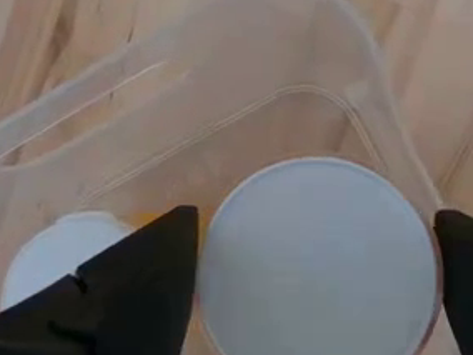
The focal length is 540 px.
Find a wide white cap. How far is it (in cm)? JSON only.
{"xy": [318, 277], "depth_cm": 10.0}
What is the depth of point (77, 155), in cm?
19.6
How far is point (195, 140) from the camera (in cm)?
19.0
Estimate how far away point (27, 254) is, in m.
0.123
